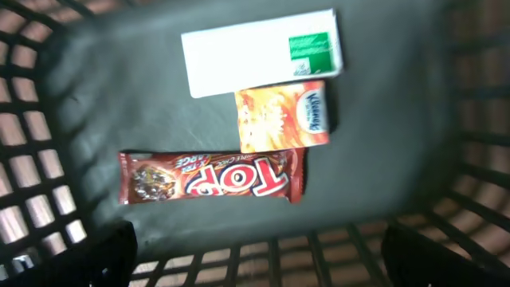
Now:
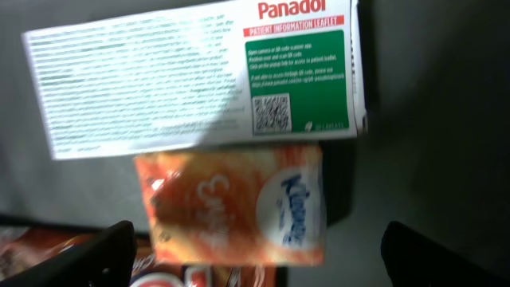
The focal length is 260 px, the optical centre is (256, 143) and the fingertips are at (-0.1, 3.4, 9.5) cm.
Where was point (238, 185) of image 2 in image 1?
[287, 100]
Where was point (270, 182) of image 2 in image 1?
[302, 97]
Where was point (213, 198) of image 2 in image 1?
[276, 107]
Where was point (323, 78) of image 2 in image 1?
[322, 50]
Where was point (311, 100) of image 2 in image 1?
[317, 60]
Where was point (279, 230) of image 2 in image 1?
[307, 122]
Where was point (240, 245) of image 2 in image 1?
[288, 133]
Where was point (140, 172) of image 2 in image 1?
[238, 98]
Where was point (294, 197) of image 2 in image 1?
[313, 104]
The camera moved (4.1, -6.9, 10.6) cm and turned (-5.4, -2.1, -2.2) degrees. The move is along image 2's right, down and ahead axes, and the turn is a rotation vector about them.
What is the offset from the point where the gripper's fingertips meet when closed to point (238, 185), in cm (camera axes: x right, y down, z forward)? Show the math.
Match in image 1: (287, 100)
Lens distortion: small
With the camera's turn undone = (287, 100) rotated by (5.4, 2.1, 2.2) degrees = (300, 76)
Parallax in y = 76 − 185 = -109 px
Pixels from centre = 76 − 143 = -67 px
Depth = (focal length × move down − pixels from centre × move ahead) ÷ parallax = (260 × (-6.9) − (-67) × 10.6) ÷ (-109) = (-1794 − (-710.2)) ÷ (-109) = -1083.8 ÷ (-109) = 9.9 cm
Right of the camera = (x − centre x) × depth ÷ focal length = (238 − 256) × 9.9 ÷ 260 = -0.7 cm
Down from the camera = (y − centre y) × depth ÷ focal length = (185 − 143) × 9.9 ÷ 260 = 1.6 cm
From the fingertips = (right, down, depth) − fingertips = (-0.7, 1.6, 9.9) − (-0.1, 3.4, 9.5) = (-0.6, -1.8, 0.4) cm
If I closed now, would that point be between the fingertips? maybe
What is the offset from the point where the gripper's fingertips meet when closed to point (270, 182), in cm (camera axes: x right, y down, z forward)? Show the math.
Match in image 1: (302, 97)
Lens distortion: small
With the camera's turn undone = (302, 97) rotated by (5.4, 2.1, 2.2) degrees = (315, 73)
Parallax in y = 73 − 182 = -109 px
Pixels from centre = 73 − 143 = -70 px
Depth = (focal length × move down − pixels from centre × move ahead) ÷ parallax = (260 × (-6.9) − (-70) × 10.6) ÷ (-109) = (-1794 − (-742)) ÷ (-109) = -1052 ÷ (-109) = 9.7 cm
Right of the camera = (x − centre x) × depth ÷ focal length = (270 − 256) × 9.7 ÷ 260 = 0.5 cm
Down from the camera = (y − centre y) × depth ÷ focal length = (182 − 143) × 9.7 ÷ 260 = 1.5 cm
From the fingertips = (right, down, depth) − fingertips = (0.5, 1.5, 9.7) − (-0.1, 3.4, 9.5) = (0.6, -1.9, 0.2) cm
If I closed now, would that point be between the fingertips? maybe
